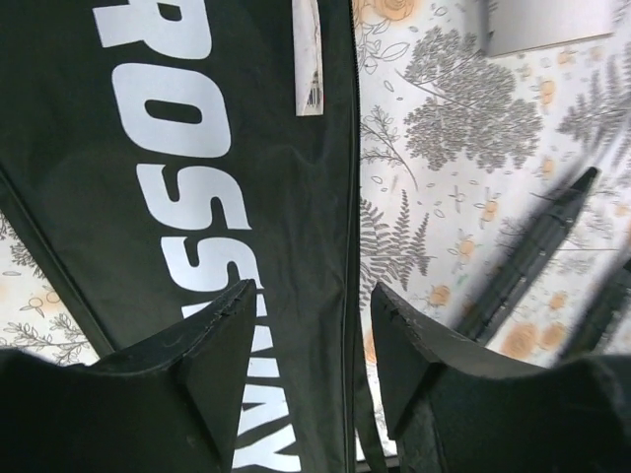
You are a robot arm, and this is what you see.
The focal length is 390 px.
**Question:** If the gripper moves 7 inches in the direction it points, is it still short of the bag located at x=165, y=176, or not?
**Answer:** Nope.

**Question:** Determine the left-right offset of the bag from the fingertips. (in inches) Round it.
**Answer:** 3 left

